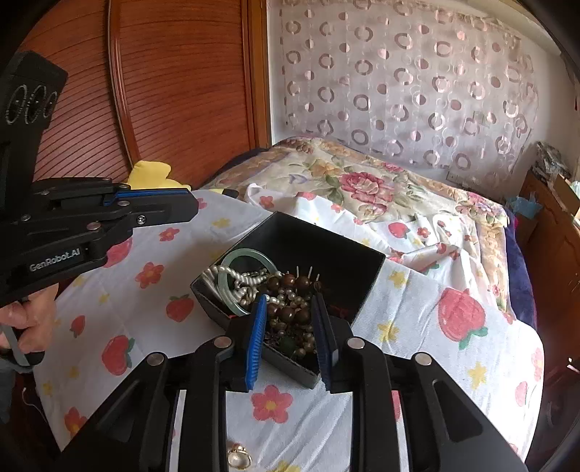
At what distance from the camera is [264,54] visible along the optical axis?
1492 millimetres

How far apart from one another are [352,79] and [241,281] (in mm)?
1929

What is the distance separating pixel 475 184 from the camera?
4.315ft

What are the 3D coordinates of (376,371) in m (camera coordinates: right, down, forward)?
(0.028, 0.041, 0.060)

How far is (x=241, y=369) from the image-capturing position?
0.069m

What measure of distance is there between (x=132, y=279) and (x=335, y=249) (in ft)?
0.878

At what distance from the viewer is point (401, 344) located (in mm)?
185

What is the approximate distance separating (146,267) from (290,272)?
20.1 cm

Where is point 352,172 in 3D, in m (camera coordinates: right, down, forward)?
(0.311, -0.357, 1.028)

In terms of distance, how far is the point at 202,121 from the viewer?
847 millimetres

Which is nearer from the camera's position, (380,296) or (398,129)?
(380,296)

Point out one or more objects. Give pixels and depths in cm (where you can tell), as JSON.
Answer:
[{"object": "black open box", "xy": [326, 251], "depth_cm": 22.6}, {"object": "green jade bangle", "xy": [232, 261]}, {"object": "wooden wardrobe", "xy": [174, 91], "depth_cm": 64.8}, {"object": "gold-rimmed ornament", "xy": [239, 456]}, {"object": "strawberry-print sheet", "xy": [444, 358], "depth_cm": 16.4}]

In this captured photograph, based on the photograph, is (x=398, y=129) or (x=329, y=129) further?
(x=329, y=129)

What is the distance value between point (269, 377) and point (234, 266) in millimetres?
111

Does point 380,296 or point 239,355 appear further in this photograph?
point 380,296

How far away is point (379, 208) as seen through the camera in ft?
2.655

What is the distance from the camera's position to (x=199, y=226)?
32.6cm

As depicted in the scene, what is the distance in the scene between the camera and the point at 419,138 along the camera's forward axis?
56.99 inches
